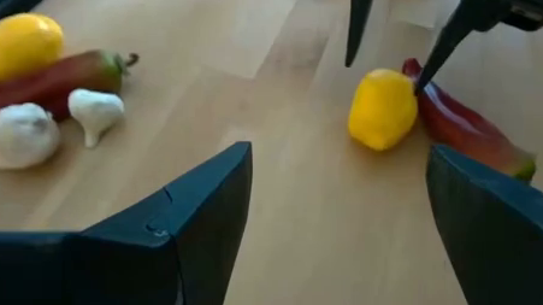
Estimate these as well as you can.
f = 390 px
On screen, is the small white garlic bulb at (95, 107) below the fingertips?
No.
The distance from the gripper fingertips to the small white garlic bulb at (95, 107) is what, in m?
I'd put it at 0.230 meters.
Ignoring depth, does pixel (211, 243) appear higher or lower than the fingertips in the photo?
In the photo, pixel (211, 243) appears lower than the fingertips.
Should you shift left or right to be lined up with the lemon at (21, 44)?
Left, judging by the image.
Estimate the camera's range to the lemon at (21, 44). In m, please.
Roughly 0.300 meters from the viewpoint.
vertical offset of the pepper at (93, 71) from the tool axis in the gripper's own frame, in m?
You'd move 0.029 meters down.
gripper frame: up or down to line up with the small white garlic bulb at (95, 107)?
The gripper should go down.
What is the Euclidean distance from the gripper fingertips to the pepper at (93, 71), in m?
0.251 meters in a straight line.
